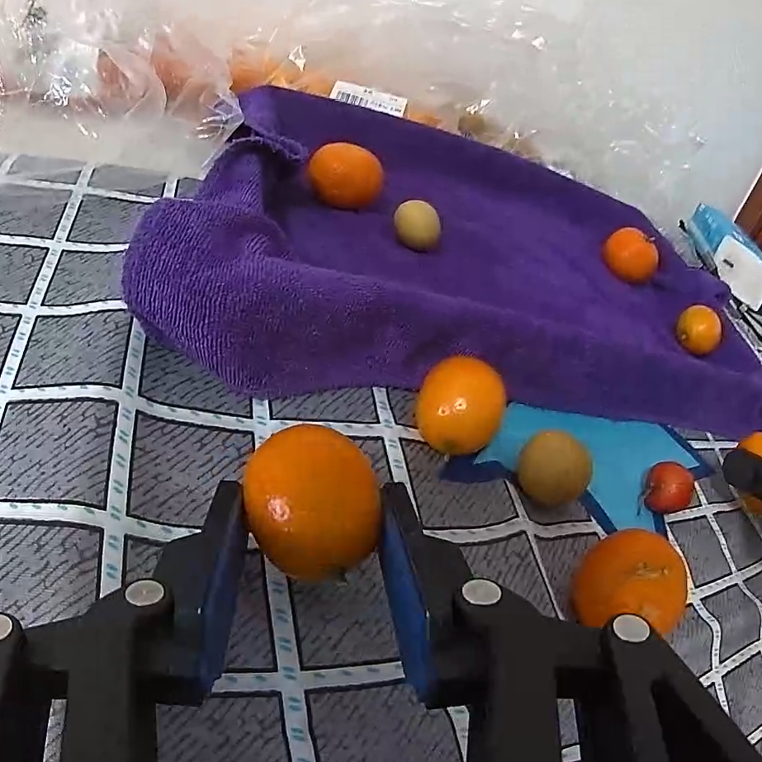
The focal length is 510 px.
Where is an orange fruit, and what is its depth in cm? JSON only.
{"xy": [307, 485], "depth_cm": 10.1}
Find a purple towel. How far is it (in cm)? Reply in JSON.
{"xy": [284, 291], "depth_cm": 14.2}
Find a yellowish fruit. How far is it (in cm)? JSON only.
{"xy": [555, 466], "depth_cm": 15.3}
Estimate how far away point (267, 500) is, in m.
0.102
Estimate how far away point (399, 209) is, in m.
0.239
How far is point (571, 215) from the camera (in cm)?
34.6
